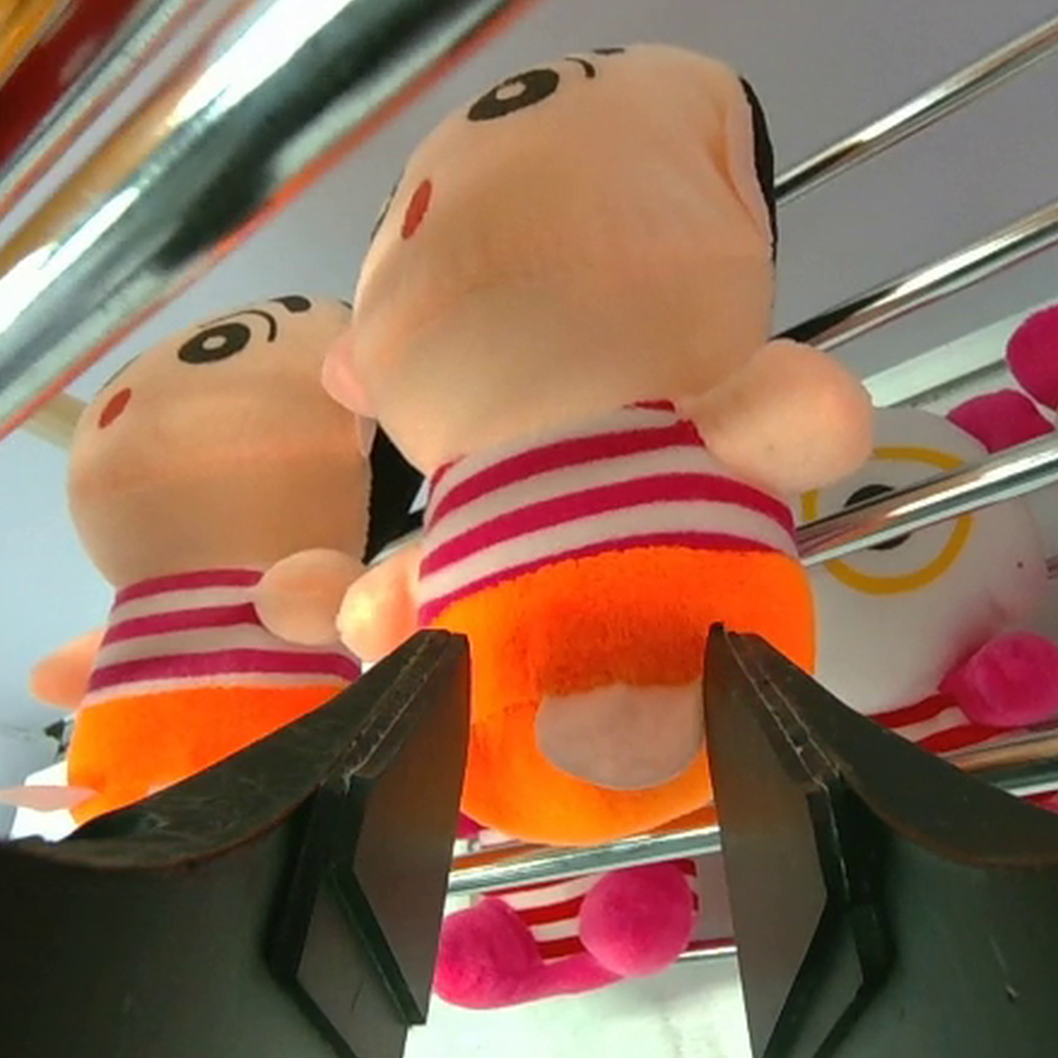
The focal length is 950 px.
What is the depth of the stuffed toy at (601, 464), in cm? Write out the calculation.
True size ≈ 15.2 cm
Edges: (578, 57), (623, 834)
Size in pixels = sqrt((623 - 578)^2 + (834 - 57)^2) = 778 px
Depth = focal length * true size / size in pixels = 950 * 15.2 / 778 = 18.6 cm
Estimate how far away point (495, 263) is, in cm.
17.8
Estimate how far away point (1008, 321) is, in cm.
41.5
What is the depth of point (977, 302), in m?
0.410
